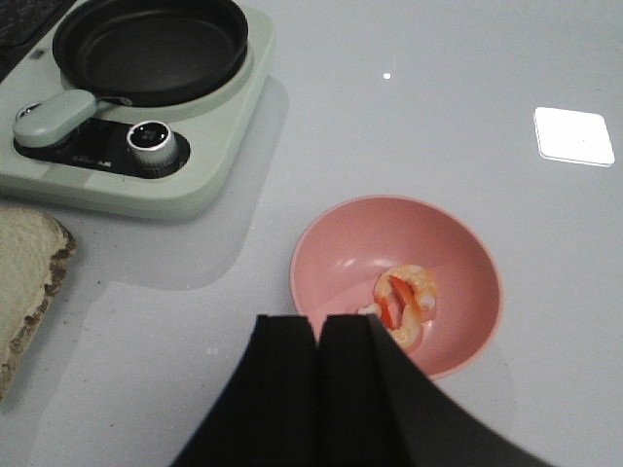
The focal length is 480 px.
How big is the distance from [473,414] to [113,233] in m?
0.298

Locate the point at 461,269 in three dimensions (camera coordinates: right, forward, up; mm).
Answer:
(108, 338, -33)

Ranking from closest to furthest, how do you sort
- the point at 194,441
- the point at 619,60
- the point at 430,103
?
the point at 194,441, the point at 430,103, the point at 619,60

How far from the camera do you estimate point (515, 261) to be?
0.382 meters

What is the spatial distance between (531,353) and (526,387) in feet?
0.084

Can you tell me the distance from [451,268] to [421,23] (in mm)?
353

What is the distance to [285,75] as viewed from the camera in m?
0.510

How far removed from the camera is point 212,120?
1.270ft

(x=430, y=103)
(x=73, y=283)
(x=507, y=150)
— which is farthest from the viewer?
(x=430, y=103)

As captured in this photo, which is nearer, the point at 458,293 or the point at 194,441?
the point at 194,441

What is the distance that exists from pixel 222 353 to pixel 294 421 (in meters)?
0.270

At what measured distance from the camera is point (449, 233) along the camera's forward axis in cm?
34.1

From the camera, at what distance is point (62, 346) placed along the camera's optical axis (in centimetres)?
33.4

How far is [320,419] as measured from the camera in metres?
0.081

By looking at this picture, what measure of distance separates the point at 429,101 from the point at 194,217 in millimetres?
265

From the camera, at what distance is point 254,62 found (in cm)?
43.1

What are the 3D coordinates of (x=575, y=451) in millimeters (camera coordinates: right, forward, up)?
(167, 301, -143)

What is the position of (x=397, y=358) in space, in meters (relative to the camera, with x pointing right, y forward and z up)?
(0.017, 0.093, -0.026)

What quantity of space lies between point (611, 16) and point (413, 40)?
0.852 feet

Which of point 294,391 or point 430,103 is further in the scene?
point 430,103

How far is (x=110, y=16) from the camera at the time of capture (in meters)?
0.454

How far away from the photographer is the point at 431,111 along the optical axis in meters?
0.482
